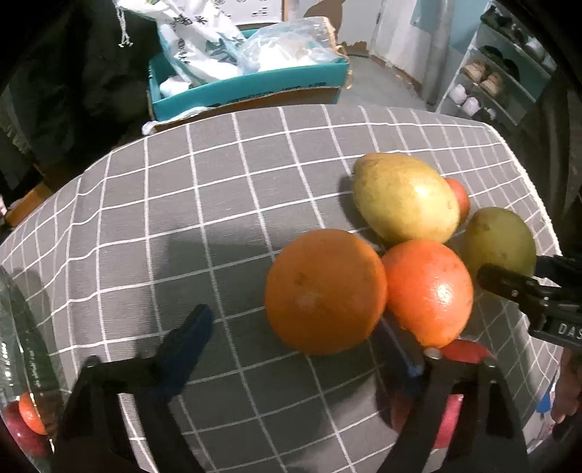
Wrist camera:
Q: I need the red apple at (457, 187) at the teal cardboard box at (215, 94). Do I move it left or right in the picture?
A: left
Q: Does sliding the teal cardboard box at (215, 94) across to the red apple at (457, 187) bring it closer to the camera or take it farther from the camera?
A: closer
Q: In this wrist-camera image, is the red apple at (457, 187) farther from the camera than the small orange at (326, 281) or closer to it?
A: farther
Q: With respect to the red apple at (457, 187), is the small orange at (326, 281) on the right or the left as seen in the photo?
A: left
